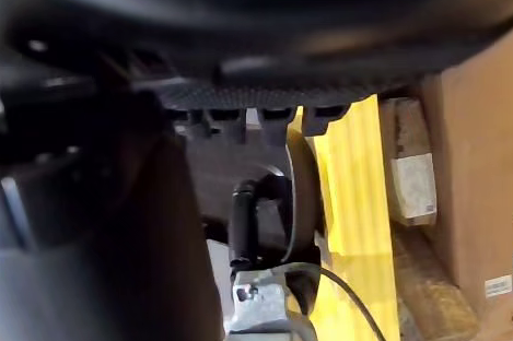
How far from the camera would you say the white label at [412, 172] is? About 45.2 centimetres.
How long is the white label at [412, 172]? About 8.9 centimetres.
